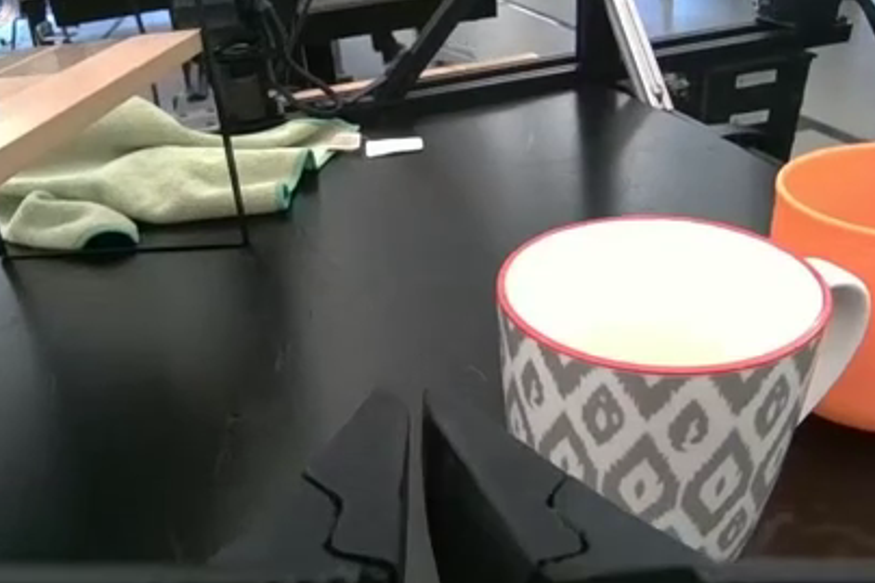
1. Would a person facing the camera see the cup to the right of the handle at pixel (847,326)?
yes
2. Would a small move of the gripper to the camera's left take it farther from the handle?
yes
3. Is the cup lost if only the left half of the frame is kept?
yes
